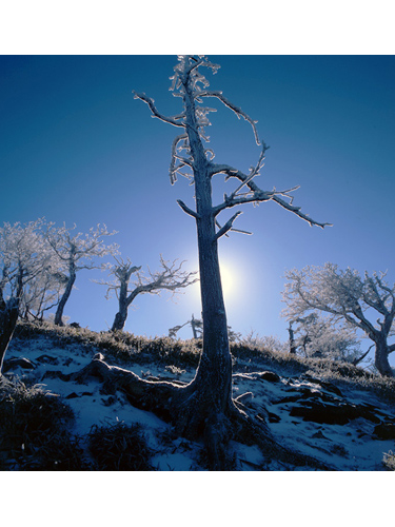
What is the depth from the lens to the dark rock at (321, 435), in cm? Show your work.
Edges: (311, 437), (330, 439)
Real size across the view ≈ 41.6 cm
Size in pixels = √((330 - 311)² + (439 - 437)²) = 19 px
Focal length ≈ 290 px
Distance = focal length × real size / size in pixels = 290 × 41.6 / 19 = 634.9 cm
